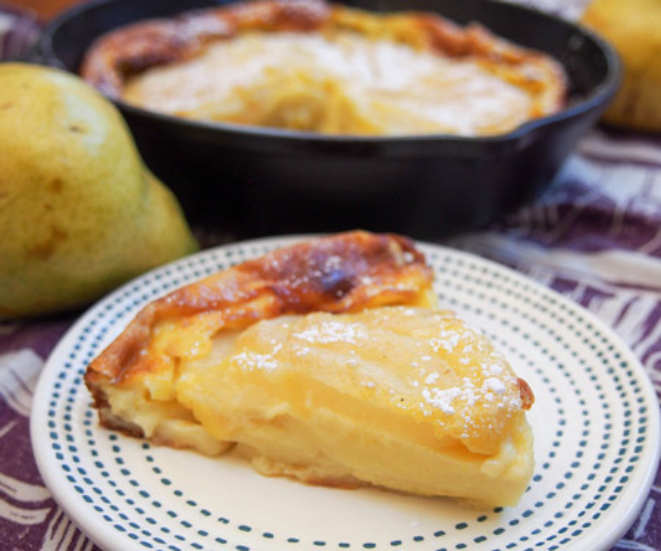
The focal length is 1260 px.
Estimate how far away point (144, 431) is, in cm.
33.9
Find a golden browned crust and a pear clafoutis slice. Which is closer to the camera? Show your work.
Golden browned crust: at (273, 296), depth ≈ 36.1 cm
Pear clafoutis slice: at (323, 373), depth ≈ 32.7 cm
Compare the depths: 32.7 < 36.1
Answer: pear clafoutis slice
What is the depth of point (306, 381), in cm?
32.8
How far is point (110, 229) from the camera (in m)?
0.393
